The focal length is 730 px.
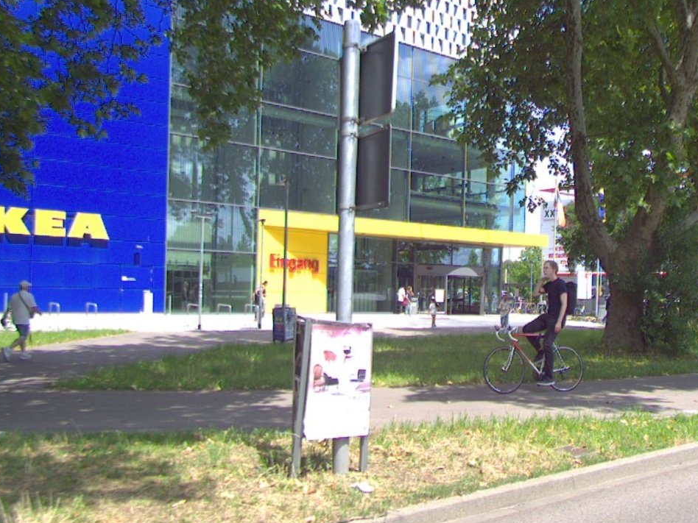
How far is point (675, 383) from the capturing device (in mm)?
11099

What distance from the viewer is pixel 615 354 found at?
544 inches

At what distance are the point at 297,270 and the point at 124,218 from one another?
936 centimetres

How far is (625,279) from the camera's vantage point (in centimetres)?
1420

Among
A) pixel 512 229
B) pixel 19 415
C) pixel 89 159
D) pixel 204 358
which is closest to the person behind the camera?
pixel 19 415

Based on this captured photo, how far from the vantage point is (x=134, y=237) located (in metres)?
33.6

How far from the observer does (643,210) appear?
14526 mm

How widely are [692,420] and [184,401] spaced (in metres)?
6.46

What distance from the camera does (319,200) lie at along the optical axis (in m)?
53.4

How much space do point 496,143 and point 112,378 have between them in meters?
9.71

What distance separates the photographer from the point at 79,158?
32.4 metres

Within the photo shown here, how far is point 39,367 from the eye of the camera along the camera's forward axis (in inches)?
589

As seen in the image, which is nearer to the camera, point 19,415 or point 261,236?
point 19,415

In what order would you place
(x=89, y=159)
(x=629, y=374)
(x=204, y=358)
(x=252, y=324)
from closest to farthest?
(x=629, y=374) → (x=204, y=358) → (x=252, y=324) → (x=89, y=159)

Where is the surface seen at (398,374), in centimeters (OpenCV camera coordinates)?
(84, 180, 1209)

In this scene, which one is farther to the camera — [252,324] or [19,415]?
[252,324]

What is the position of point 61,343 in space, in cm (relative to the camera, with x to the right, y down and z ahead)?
(-773, 216, 2032)

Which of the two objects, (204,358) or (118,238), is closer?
(204,358)

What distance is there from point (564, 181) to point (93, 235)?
21842 millimetres

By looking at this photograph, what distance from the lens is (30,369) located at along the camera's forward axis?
14456 millimetres

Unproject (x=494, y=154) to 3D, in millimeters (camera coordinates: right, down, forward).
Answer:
(3641, -2545, 18084)

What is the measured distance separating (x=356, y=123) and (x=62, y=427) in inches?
189

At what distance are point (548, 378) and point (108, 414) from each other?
19.8ft
